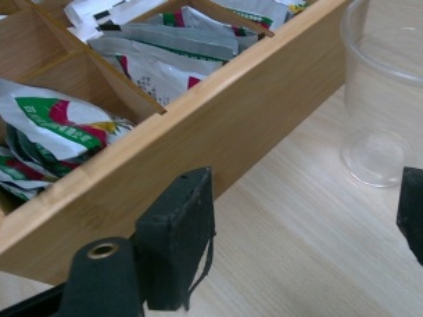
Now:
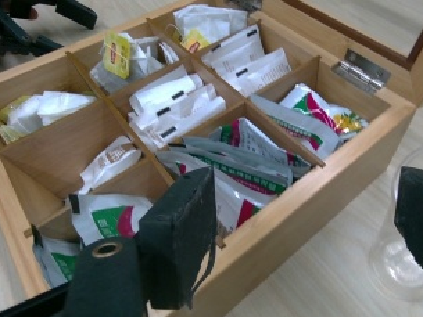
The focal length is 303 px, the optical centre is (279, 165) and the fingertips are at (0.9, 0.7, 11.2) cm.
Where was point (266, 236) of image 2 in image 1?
[212, 101]
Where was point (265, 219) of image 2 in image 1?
[209, 85]
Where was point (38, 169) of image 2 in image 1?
out of view
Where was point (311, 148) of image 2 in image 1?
[260, 26]
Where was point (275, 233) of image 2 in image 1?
[221, 103]
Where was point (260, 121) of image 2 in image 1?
[204, 8]
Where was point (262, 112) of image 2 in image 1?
[208, 2]
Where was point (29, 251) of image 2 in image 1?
out of view
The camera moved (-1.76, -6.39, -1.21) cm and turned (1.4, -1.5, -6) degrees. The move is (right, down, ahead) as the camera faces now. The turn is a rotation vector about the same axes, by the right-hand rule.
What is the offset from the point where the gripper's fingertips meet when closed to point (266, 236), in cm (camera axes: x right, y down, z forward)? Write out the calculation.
In image 1: (212, 101)
Lens distortion: small
Without the rotation = (212, 101) rotated by (-1.4, 1.5, 6) degrees = (227, 103)
Disparity in y = 103 − 236 = -133 px
Pixels from centre = 103 − 165 = -62 px
Depth = (focal length × move down − pixels from centre × move ahead) ÷ disparity = (303 × (-6.39) − (-62) × (-1.21)) ÷ (-133) = (-1936.17 − 75.02) ÷ (-133) = -2011.19 ÷ (-133) = 15.1 cm
Right of the camera = (x − centre x) × depth ÷ focal length = (266 − 279) × 15.1 ÷ 303 = -0.6 cm
Down from the camera = (y − centre y) × depth ÷ focal length = (236 − 165) × 15.1 ÷ 303 = 3.5 cm
Offset = (right, down, depth) − fingertips = (-0.6, 3.5, 15.1) − (0.9, 0.7, 11.2) = (-1.5, 2.8, 3.9) cm
Is that point where the fingertips would close? no
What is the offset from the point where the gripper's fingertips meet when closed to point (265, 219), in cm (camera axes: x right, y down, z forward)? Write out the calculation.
In image 1: (209, 85)
Lens distortion: small
Without the rotation = (209, 85) rotated by (-1.4, 1.5, 6) degrees = (226, 87)
Disparity in y = 87 − 219 = -132 px
Pixels from centre = 87 − 165 = -78 px
Depth = (focal length × move down − pixels from centre × move ahead) ÷ disparity = (303 × (-6.39) − (-78) × (-1.21)) ÷ (-132) = (-1936.17 − 94.38) ÷ (-132) = -2030.55 ÷ (-132) = 15.4 cm
Right of the camera = (x − centre x) × depth ÷ focal length = (265 − 279) × 15.4 ÷ 303 = -0.7 cm
Down from the camera = (y − centre y) × depth ÷ focal length = (219 − 165) × 15.4 ÷ 303 = 2.7 cm
Offset = (right, down, depth) − fingertips = (-0.7, 2.7, 15.4) − (0.9, 0.7, 11.2) = (-1.6, 2.0, 4.2) cm
Is that point where the fingertips would close? no
